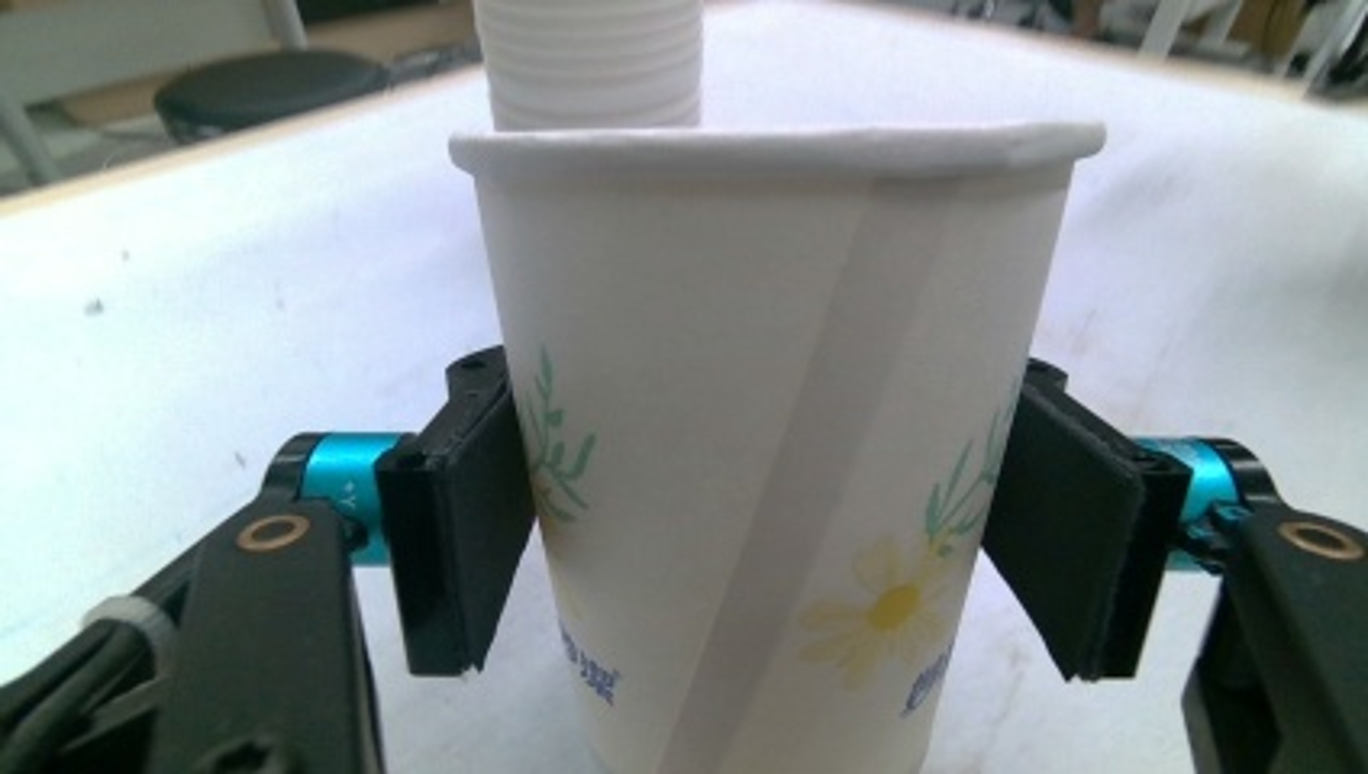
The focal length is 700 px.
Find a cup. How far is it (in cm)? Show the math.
Pixel: (592, 59)
Edges: (485, 64), (698, 64)
Span in the image = 698 - 485 = 213 px
Physical span ≈ 6.6 cm
Depth = focal length · physical span / span in the image = 700 · 6.6 / 213 = 21.7 cm
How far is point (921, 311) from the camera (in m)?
0.061
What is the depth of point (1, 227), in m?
0.260
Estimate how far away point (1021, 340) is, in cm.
7.1
